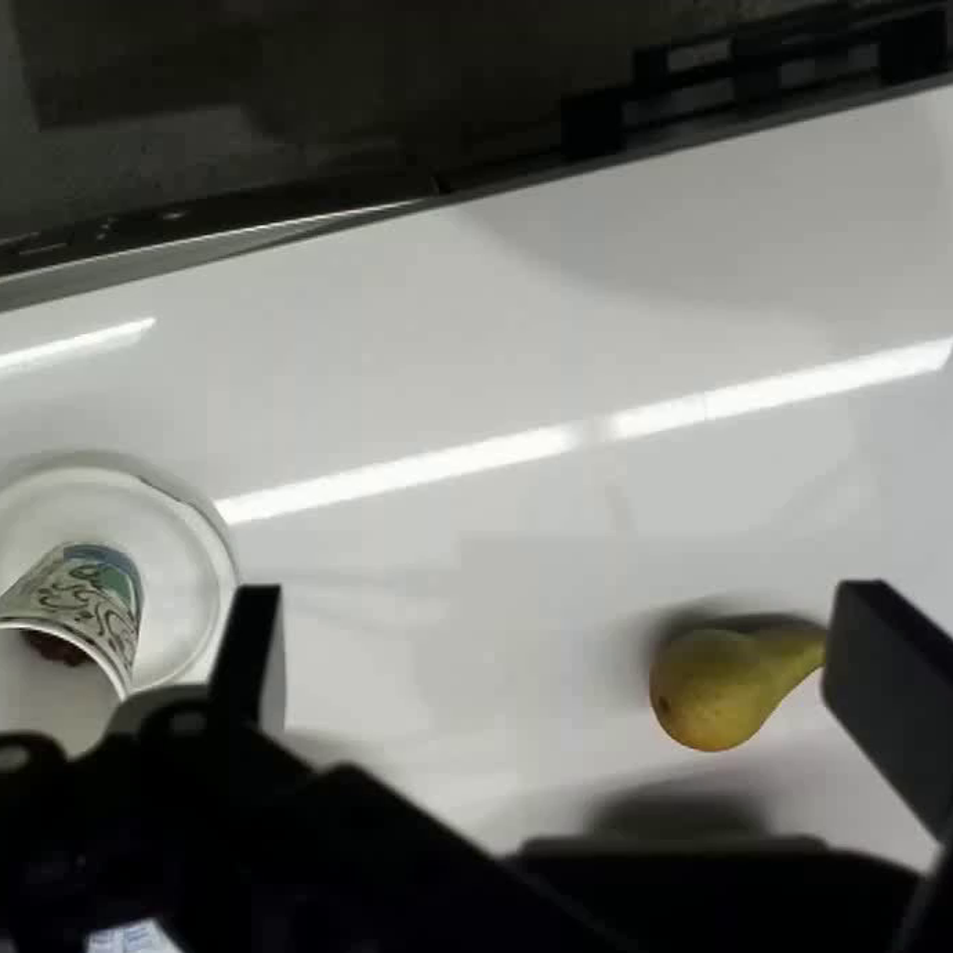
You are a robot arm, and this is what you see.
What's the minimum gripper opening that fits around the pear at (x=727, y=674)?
7.7 cm.

